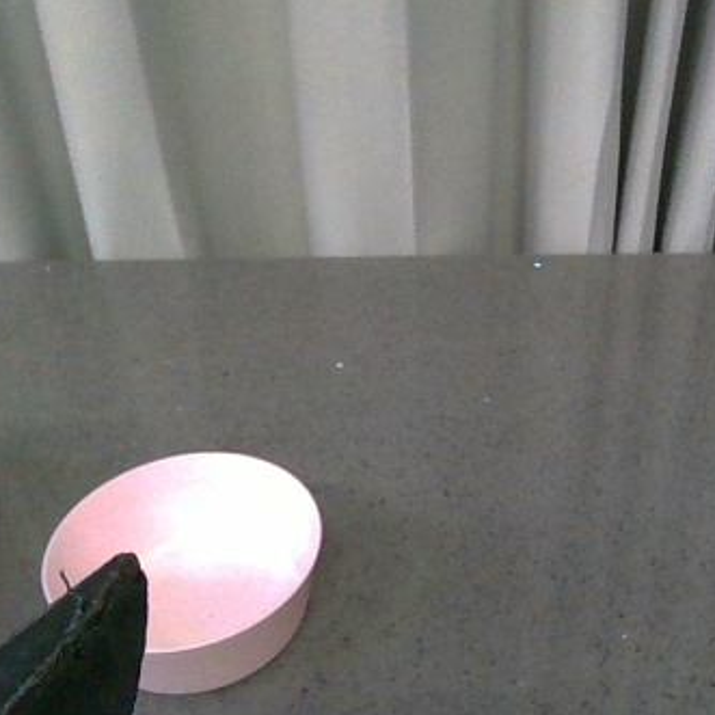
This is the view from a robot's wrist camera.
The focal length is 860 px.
how far forward must the claw go to be level with the bowl at pixel (221, 525)
Reply in plain English.
Moving straight along its axis, the tool tip reaches the level of the bowl at pixel (221, 525) after 272 mm.
How far is the bowl at pixel (221, 525) displaced sideways from the gripper fingers? Reply in plain English.
The arm's lateral step to align the jaws with the bowl at pixel (221, 525) is 117 mm left.
